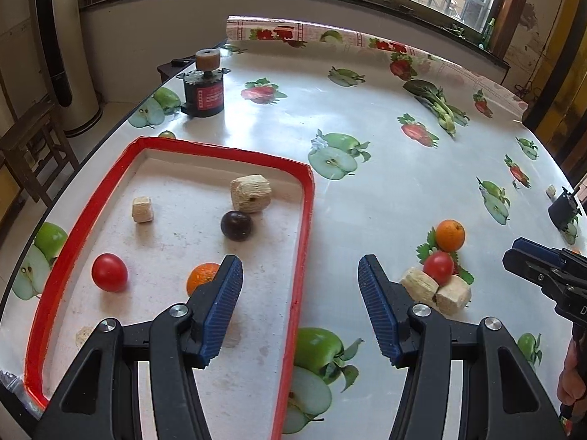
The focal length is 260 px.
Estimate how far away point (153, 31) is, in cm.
115.9
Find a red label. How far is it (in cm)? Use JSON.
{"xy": [211, 96], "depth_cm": 31.7}
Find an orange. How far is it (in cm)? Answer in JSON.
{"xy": [450, 233], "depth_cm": 23.3}
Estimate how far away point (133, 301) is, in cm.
16.5
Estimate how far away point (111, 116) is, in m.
1.477
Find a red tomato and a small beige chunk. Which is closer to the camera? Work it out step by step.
Red tomato: pixel (109, 271), depth ≈ 15.4 cm
Small beige chunk: pixel (251, 192), depth ≈ 21.7 cm
Comparison: 15.4 < 21.7
Closer: red tomato
